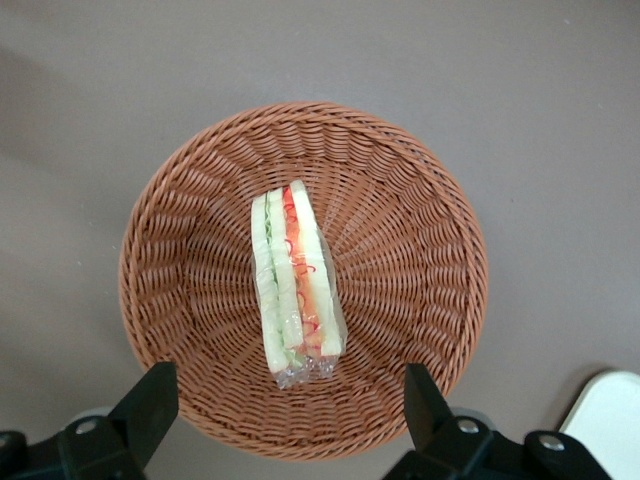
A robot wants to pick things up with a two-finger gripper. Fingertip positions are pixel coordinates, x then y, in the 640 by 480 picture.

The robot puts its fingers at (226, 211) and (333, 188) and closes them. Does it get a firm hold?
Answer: No

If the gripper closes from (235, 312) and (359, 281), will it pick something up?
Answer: Yes

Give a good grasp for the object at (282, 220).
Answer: [[234, 317], [358, 274]]

